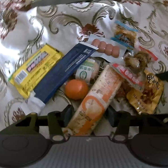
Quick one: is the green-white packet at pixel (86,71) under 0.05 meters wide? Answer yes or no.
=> yes
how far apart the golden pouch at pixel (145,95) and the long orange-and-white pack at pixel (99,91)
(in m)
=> 0.090 meters
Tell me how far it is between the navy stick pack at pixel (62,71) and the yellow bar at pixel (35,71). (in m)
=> 0.050 meters
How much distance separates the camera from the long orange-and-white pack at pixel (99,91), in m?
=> 0.144 meters
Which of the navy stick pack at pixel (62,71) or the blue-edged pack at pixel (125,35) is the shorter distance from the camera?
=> the navy stick pack
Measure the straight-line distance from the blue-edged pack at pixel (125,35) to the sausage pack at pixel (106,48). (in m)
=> 0.073 meters
